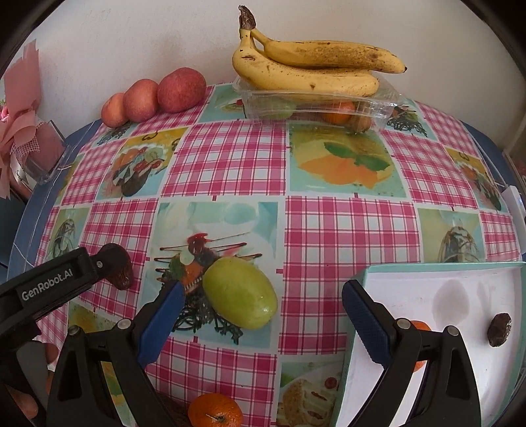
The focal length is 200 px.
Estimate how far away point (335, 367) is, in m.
0.108
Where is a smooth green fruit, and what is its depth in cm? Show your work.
Location: (238, 289)
Edges: (208, 268), (272, 316)
Size in the image = sqrt((272 - 208)**2 + (316 - 268)**2) = 80 px
Actual size ~ 4.7 cm
Distance = focal length * actual size / size in the image = 200 * 4.7 / 80 = 11.8 cm
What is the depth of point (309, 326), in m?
0.124
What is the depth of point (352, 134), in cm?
19.4
